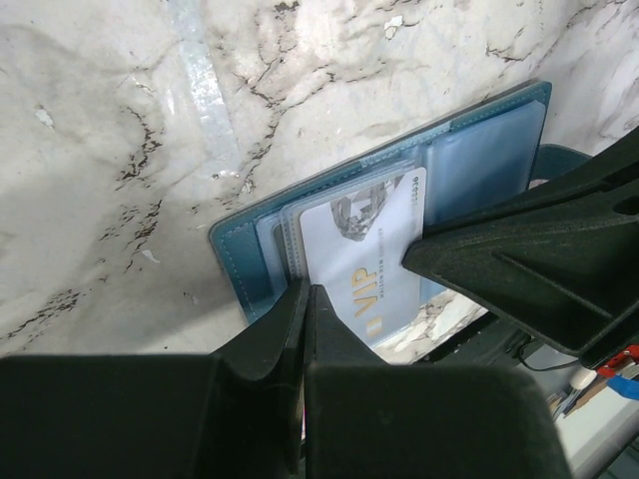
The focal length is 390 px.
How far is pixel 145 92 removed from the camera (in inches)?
3.69

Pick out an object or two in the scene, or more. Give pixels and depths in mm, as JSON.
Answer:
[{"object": "glossy white credit card", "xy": [364, 264], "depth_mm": 160}]

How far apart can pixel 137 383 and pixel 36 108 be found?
0.081 m

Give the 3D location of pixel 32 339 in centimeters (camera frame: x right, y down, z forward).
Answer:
(-8.3, 2.8, 11.1)

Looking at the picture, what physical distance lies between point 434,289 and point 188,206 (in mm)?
134

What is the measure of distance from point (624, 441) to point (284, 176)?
9.212 ft

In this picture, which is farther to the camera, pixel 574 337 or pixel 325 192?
pixel 574 337

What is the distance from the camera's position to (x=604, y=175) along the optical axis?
0.480 ft

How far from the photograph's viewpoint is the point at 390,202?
149 millimetres

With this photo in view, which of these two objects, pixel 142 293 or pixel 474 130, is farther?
pixel 474 130

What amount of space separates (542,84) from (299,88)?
123 millimetres

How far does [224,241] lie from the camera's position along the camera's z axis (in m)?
0.126

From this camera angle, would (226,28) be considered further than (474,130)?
No

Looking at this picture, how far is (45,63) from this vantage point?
8.1 cm

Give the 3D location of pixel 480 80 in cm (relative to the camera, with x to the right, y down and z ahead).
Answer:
(6.3, -6.5, 15.5)

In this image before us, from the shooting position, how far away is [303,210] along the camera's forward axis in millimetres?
132

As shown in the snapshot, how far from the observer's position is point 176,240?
12.0 cm

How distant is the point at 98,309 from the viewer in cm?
11.8
